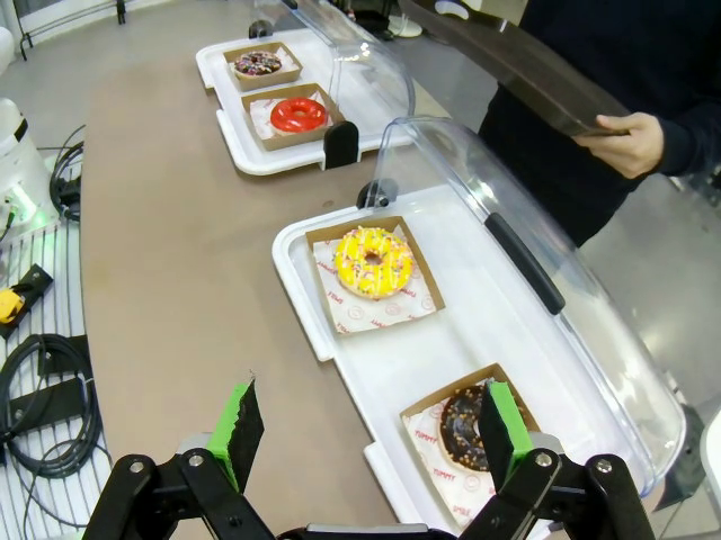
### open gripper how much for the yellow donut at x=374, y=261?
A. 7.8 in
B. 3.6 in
B

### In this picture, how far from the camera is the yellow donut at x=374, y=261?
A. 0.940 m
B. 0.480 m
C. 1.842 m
B

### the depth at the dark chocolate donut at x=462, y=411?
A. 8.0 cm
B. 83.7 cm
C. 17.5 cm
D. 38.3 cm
D

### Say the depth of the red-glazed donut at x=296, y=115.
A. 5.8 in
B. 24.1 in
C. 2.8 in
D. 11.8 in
B

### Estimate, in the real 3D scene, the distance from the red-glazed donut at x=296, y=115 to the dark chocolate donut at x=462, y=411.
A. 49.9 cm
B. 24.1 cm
A

